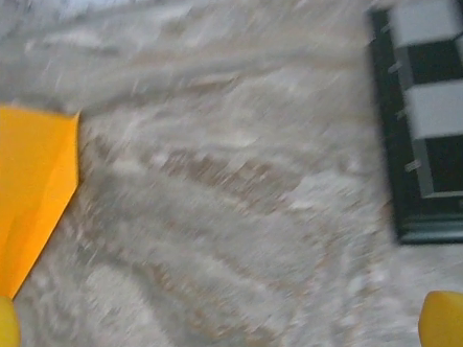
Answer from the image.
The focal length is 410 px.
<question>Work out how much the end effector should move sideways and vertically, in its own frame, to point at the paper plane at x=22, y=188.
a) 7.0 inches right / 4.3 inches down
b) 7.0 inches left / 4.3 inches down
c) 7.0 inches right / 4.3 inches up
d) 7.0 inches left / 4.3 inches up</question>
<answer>b</answer>
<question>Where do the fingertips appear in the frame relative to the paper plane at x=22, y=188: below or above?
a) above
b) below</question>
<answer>b</answer>
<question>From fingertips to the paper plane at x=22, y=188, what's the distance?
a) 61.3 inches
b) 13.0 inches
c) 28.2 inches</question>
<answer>b</answer>
